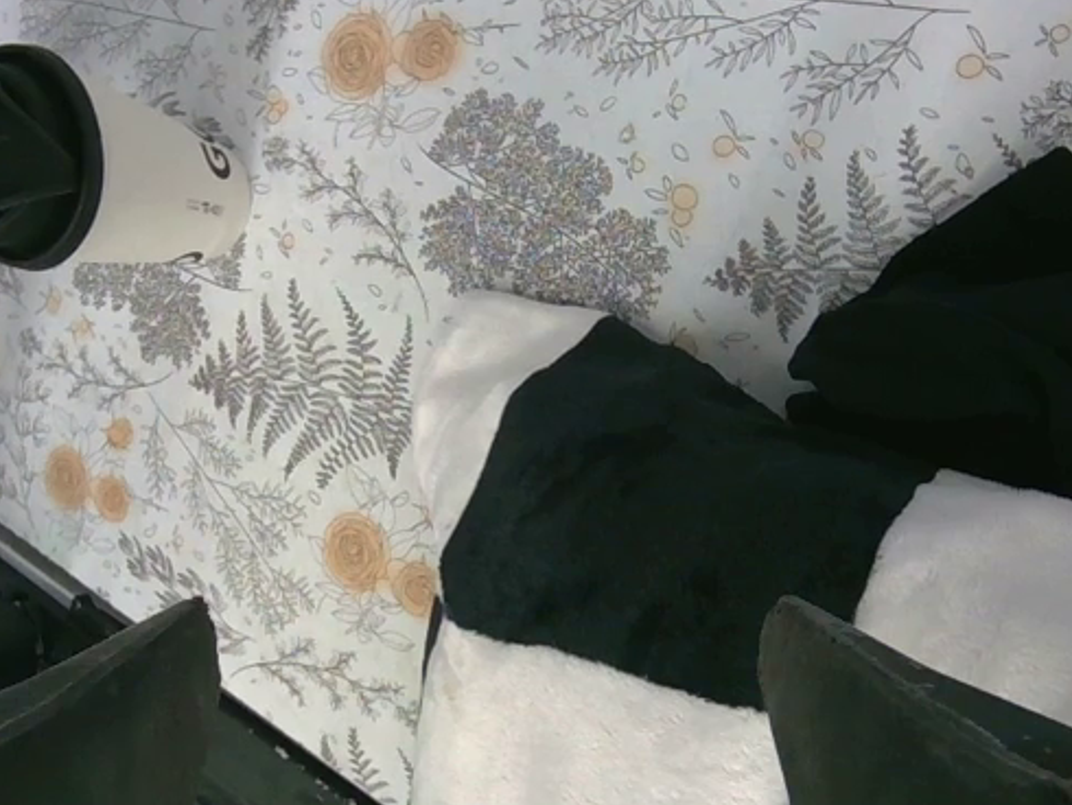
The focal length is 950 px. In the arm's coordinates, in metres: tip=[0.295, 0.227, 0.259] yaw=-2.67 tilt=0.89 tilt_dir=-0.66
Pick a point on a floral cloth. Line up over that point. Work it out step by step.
Floral cloth: pixel (655, 143)
Where the gripper would land: (719, 522)
Offset right in the image ≈ -0.060 m
Offset up in the image ≈ 0.140 m
Image right, in the arm's axes = (cos(yaw), sin(yaw)) = (cos(-2.67), sin(-2.67)) = (-0.891, -0.454)
Image up, in the arm's axes = (-sin(yaw), cos(yaw)) = (0.454, -0.891)
Move = offset right × image right + offset up × image up = -0.060 × (-0.891, -0.454) + 0.140 × (0.454, -0.891) = (0.117, -0.098) m
Goal = tip + move = (0.295, 0.227) + (0.117, -0.098) = (0.412, 0.129) m
Length of the move = √(0.117² + (-0.098)²) = 0.153 m
Lined up before the move (within 0.02 m)? 0.153 ≥ 0.02, so no
